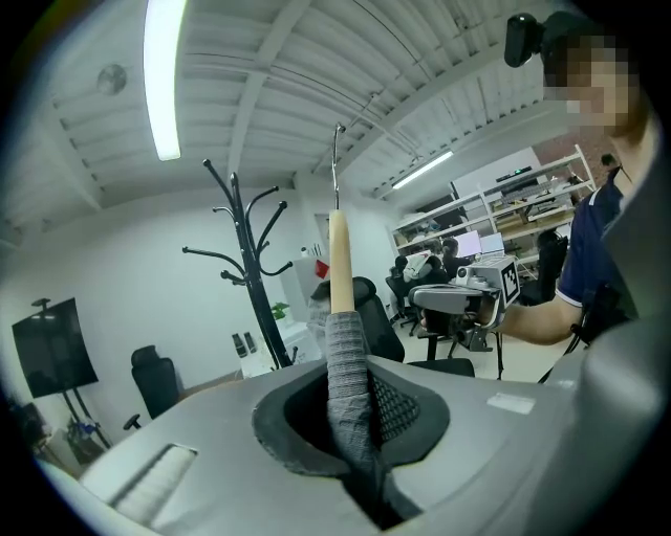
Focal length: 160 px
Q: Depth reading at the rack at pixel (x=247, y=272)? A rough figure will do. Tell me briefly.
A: The z-distance from the camera to the rack at pixel (x=247, y=272) is 0.4m.
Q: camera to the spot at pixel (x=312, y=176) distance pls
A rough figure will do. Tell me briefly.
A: The distance from the camera to the spot at pixel (x=312, y=176) is 2.2m.
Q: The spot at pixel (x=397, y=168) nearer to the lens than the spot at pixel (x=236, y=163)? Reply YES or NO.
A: NO
